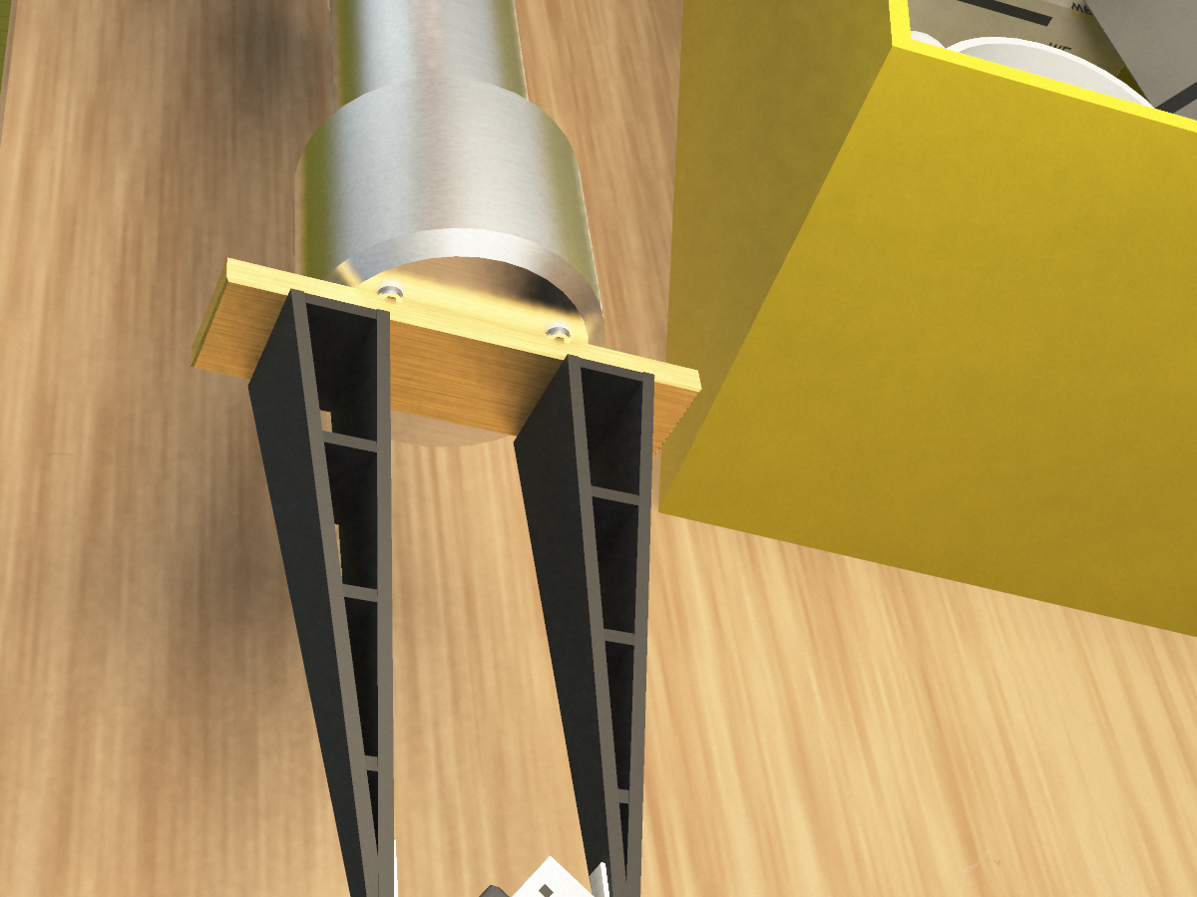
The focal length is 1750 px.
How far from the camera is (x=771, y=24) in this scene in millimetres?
510

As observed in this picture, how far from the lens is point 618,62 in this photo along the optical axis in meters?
0.641

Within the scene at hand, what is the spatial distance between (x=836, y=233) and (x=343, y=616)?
0.193 m

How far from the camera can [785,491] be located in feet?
1.630

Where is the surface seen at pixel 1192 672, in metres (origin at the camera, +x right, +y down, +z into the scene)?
(0.178, 0.067, 0.526)

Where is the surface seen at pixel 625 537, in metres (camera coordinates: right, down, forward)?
(0.005, 0.016, 0.319)

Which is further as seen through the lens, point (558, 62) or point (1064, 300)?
point (558, 62)

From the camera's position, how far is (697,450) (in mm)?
486

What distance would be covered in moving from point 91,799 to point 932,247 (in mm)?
237

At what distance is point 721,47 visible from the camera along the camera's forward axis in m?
0.578

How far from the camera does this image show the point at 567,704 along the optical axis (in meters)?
0.300

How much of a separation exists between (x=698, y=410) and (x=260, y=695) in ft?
0.468

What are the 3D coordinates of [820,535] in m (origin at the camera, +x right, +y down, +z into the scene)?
(0.065, 0.025, 0.510)

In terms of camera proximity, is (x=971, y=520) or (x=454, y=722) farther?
(x=971, y=520)

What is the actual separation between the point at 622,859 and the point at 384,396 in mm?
90

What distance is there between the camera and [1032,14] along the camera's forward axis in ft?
2.047

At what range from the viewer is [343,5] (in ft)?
1.282

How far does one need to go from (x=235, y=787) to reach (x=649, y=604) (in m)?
0.127

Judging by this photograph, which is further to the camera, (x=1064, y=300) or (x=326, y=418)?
(x=326, y=418)

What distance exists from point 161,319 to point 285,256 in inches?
1.87

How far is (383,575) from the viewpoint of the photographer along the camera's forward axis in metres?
0.285

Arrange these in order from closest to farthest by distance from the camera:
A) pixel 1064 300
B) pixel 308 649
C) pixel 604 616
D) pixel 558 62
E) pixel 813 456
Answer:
pixel 308 649
pixel 604 616
pixel 1064 300
pixel 813 456
pixel 558 62

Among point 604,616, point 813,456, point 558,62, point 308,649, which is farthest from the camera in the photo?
point 558,62
